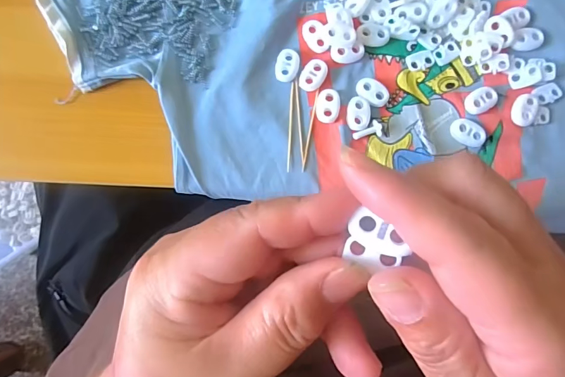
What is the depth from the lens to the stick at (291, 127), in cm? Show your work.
Edges: (292, 82), (288, 172)
Physical size across the view ~ 5.9 cm
Size in pixels = sqrt((292 - 288)**2 + (172 - 82)**2) = 90 px
Focal length ~ 390 px
Depth = focal length * physical size / size in pixels = 390 * 5.9 / 90 = 25.6 cm
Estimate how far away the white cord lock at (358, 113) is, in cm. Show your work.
Edges: (357, 96), (357, 131)
Physical size across the view ~ 2.3 cm
Size in pixels = 131 - 96 = 35 px
Depth = focal length * physical size / size in pixels = 390 * 2.3 / 35 = 25.6 cm
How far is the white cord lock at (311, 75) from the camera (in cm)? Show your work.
Edges: (323, 60), (303, 90)
Physical size across the view ~ 2.3 cm
Size in pixels = sqrt((323 - 303)**2 + (90 - 60)**2) = 36 px
Depth = focal length * physical size / size in pixels = 390 * 2.3 / 36 = 24.9 cm
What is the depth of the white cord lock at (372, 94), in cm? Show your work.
Edges: (358, 81), (387, 102)
Physical size across the view ~ 2.4 cm
Size in pixels = sqrt((387 - 358)**2 + (102 - 81)**2) = 36 px
Depth = focal length * physical size / size in pixels = 390 * 2.4 / 36 = 26.0 cm
